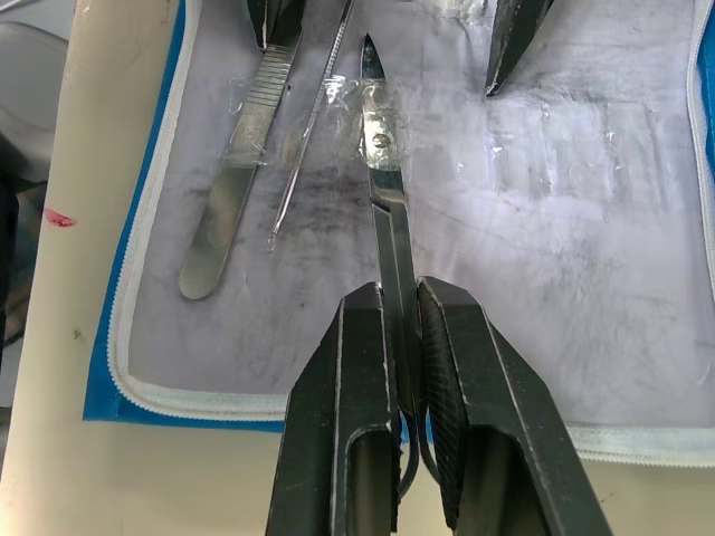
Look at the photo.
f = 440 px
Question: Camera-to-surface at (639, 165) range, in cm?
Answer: approx. 11.5 centimeters

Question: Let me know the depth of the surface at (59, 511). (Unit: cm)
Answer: approx. 10.6 centimeters

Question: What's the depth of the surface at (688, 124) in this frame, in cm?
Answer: approx. 11.8 centimeters

